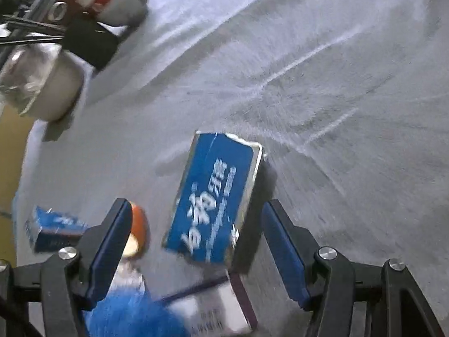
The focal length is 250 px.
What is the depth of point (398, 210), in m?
0.115
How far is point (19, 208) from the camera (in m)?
0.442
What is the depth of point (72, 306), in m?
0.052
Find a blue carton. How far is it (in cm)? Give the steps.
Location: (223, 164)
Opposite edges: (195, 260), (232, 134)
Span in pixels = sqrt((232 - 195)**2 + (260 - 134)**2) = 131 px
Real span ~ 8.7 cm
Depth = focal length * real span / span in pixels = 250 * 8.7 / 131 = 16.6 cm
